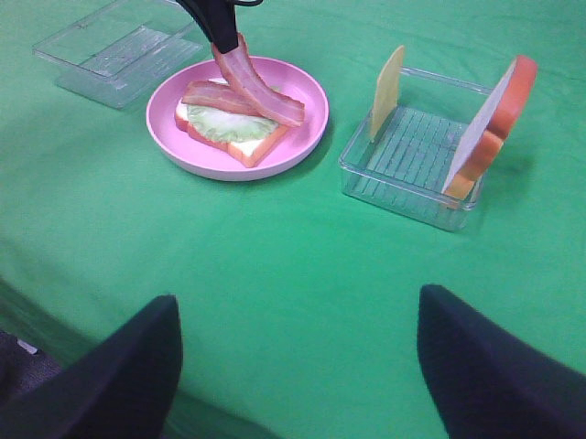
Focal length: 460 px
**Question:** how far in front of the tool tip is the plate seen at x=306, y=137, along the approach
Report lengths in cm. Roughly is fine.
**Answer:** 41 centimetres

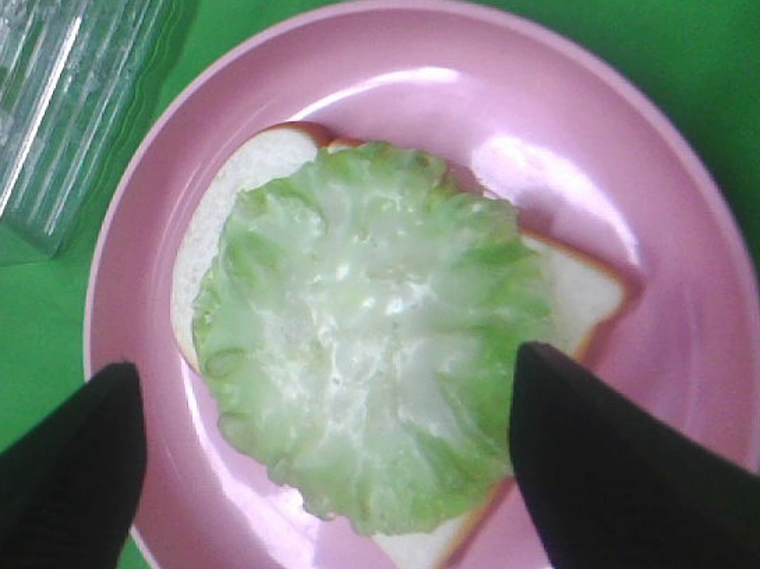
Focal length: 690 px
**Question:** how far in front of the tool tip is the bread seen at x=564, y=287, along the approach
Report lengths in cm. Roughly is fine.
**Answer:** 7 centimetres

